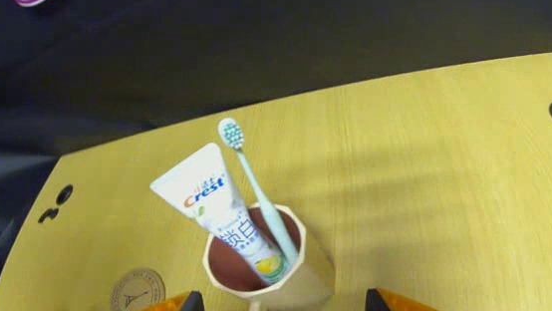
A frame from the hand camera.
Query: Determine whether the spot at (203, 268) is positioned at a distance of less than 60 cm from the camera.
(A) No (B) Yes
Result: (B) Yes
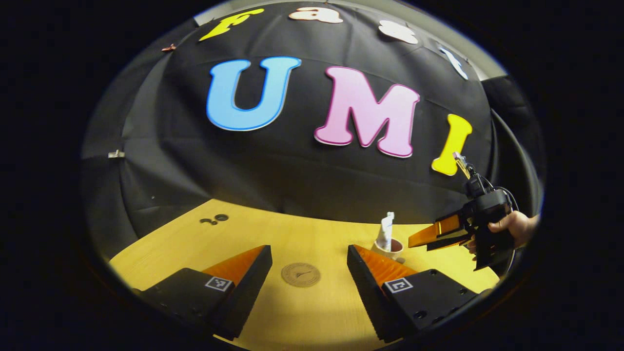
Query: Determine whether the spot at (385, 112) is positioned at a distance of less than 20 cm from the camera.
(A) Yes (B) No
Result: (B) No
